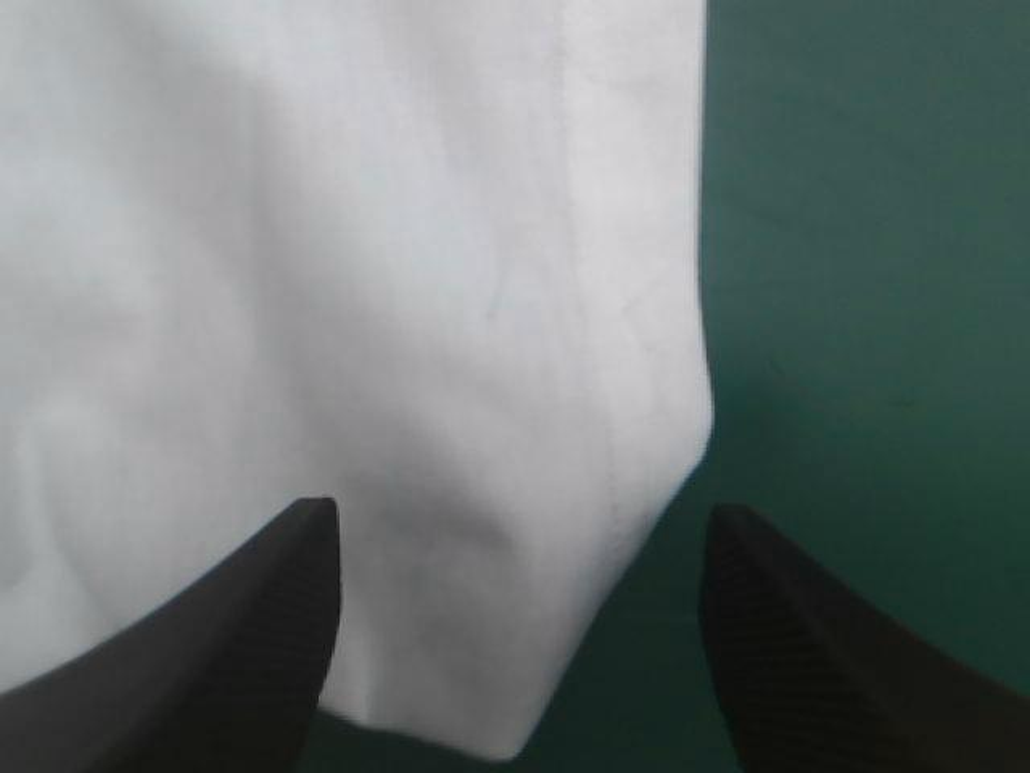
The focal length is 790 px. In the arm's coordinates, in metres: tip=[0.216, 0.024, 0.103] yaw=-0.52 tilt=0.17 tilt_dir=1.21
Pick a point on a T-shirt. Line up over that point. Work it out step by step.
T-shirt: pixel (324, 242)
Going straight down, the gripper lands at: (523, 505)
Offset right in the picture: about -0.036 m
Offset up in the picture: about 0.046 m
Picture right, in the arm's axes = (cos(yaw), sin(yaw)) = (cos(-0.52), sin(-0.52)) = (0.868, -0.497)
Picture up, in the arm's axes = (-sin(yaw), cos(yaw)) = (0.497, 0.868)
Move = offset right * picture right + offset up * picture up = -0.036 * (0.868, -0.497) + 0.046 * (0.497, 0.868) = (-0.008, 0.058) m
Target = tip + move = (0.216, 0.024) + (-0.008, 0.058) = (0.208, 0.082) m
Distance to move = sqrt((-0.008)^2 + 0.058^2) = 0.059 m
Already lined up (within 0.02 m)? 0.059 >= 0.02, so no
